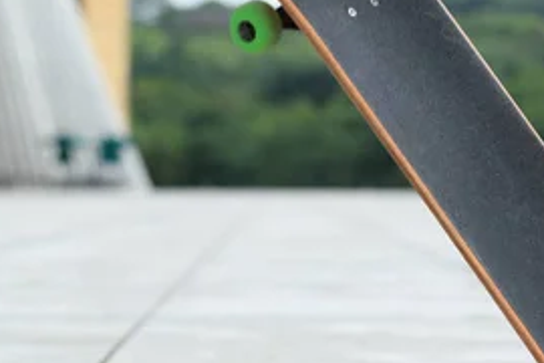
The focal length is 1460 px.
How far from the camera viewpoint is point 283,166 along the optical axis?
6420 cm

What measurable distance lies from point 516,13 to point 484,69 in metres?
63.8

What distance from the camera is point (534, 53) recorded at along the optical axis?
6224 centimetres

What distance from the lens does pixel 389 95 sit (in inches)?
81.2

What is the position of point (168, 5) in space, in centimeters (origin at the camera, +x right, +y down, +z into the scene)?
(-504, -858, 7146)

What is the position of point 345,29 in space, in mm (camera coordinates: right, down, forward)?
(105, -217, 2077)

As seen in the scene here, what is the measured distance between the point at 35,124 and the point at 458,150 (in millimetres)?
28624

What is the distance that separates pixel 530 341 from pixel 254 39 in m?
0.56

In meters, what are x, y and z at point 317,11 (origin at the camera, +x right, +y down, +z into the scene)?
(0.06, -0.24, 2.06)

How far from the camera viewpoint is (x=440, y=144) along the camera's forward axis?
206cm

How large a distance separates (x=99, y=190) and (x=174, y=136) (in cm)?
3238

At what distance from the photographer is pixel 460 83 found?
2120mm

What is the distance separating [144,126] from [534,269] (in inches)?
2484

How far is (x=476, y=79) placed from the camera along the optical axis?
2131mm

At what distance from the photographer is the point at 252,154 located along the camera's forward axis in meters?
64.5

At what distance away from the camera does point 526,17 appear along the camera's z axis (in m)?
64.2

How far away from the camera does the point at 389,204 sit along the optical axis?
21377 mm

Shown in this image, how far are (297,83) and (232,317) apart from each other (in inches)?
2440
